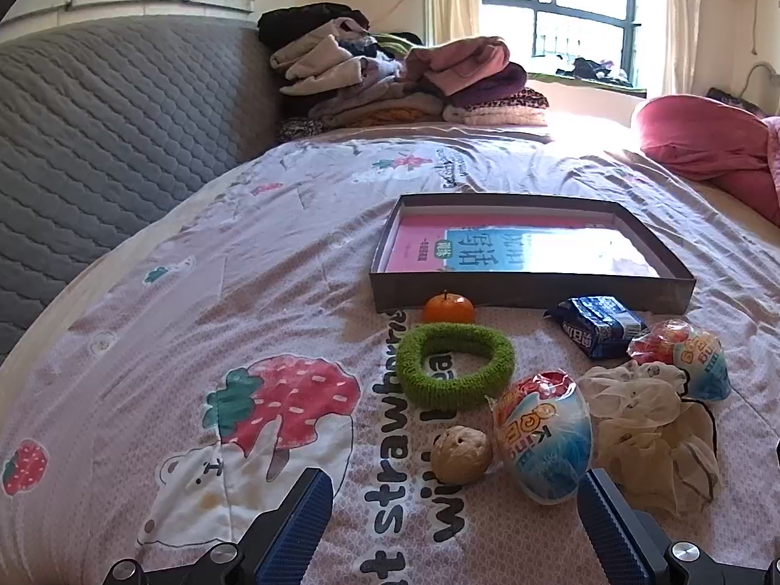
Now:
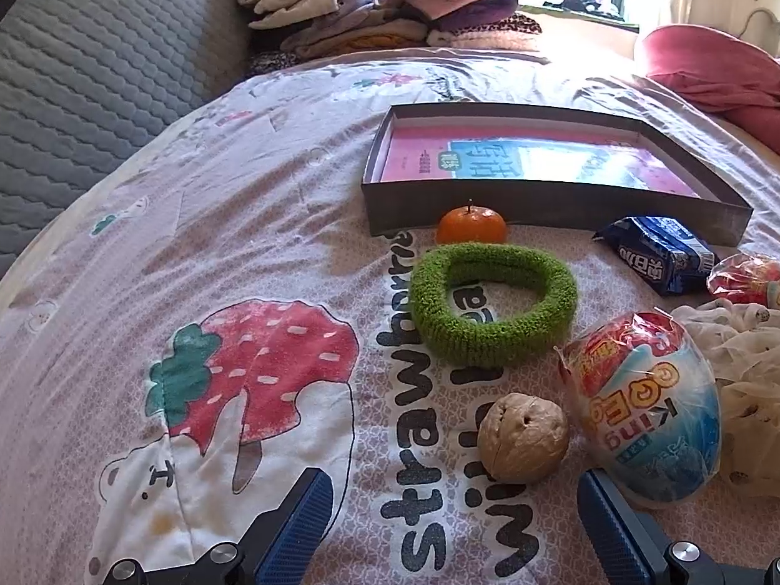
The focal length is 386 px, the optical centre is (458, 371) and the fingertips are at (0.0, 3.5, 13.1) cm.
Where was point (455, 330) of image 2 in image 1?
[422, 384]
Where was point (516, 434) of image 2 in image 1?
[452, 449]
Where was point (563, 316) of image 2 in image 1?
[498, 376]
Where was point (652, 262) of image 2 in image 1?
[585, 334]
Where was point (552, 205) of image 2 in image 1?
[517, 290]
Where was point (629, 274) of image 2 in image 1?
[568, 344]
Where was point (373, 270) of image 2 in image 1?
[374, 340]
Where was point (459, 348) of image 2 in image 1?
[424, 396]
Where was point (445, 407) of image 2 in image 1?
[414, 435]
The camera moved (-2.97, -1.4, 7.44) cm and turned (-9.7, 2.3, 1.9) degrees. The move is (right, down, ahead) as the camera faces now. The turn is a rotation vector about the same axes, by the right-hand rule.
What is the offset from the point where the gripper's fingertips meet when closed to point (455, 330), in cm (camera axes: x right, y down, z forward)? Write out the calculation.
In image 1: (422, 384)
Lens distortion: small
Corrected for the turn = (422, 384) rotated by (9.7, -2.3, -1.9) degrees = (405, 320)
Parallax in x = 405 - 455 = -50 px
Pixels from centre = 405 - 458 = -53 px
Depth = (focal length × move right - pixels from centre × move ahead) / parallax = (386 × (-2.97) - (-53) × 7.44) / (-50) = (-1146.42 - (-394.32)) / (-50) = -752.1 / (-50) = 15.0 cm
Right of the camera = (x - centre x) × depth / focal length = (455 - 458) × 15.0 / 386 = -0.1 cm
Down from the camera = (y - centre y) × depth / focal length = (330 - 371) × 15.0 / 386 = -1.6 cm
From the fingertips = (right, down, depth) - fingertips = (-0.1, -1.6, 15.0) - (0.0, 3.5, 13.1) = (-0.1, -5.1, 1.9) cm
Between the fingers? no
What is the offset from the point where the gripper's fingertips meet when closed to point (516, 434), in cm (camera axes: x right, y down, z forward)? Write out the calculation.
In image 1: (452, 449)
Lens distortion: small
Corrected for the turn = (452, 449) rotated by (9.7, -2.3, -1.9) degrees = (438, 383)
Parallax in x = 438 - 516 = -78 px
Pixels from centre = 438 - 458 = -20 px
Depth = (focal length × move right - pixels from centre × move ahead) / parallax = (386 × (-2.97) - (-20) × 7.44) / (-78) = (-1146.42 - (-148.8)) / (-78) = -997.62 / (-78) = 12.8 cm
Right of the camera = (x - centre x) × depth / focal length = (516 - 458) × 12.8 / 386 = 1.9 cm
Down from the camera = (y - centre y) × depth / focal length = (434 - 371) × 12.8 / 386 = 2.1 cm
From the fingertips = (right, down, depth) - fingertips = (1.9, 2.1, 12.8) - (0.0, 3.5, 13.1) = (1.9, -1.4, -0.3) cm
Between the fingers? maybe
